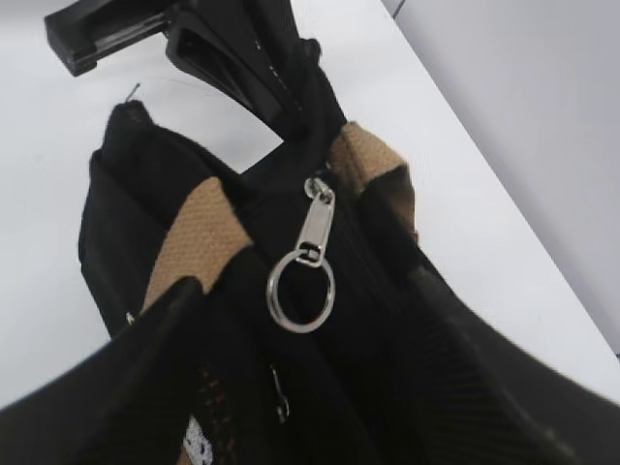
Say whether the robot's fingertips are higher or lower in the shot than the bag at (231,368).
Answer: higher
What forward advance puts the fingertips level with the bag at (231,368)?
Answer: about 0.9 centimetres
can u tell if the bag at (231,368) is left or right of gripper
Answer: left
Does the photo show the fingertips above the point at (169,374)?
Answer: yes
